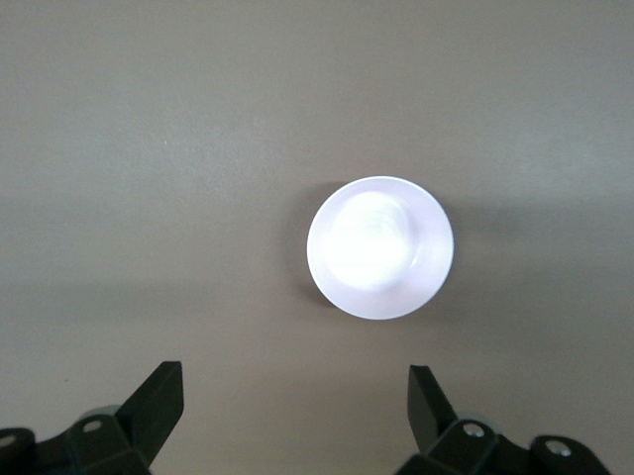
How far apart are point (x=257, y=311) and point (x=279, y=388) in real space, point to point? A rough figure will do. Spell it out. Eight centimetres.
Would you say point (x=257, y=311) sits under 90 centimetres away from the camera? Yep.
Could you estimate how far point (x=279, y=388) is from the camera? A rough figure will do. Spell it out. Thirty-eight centimetres.
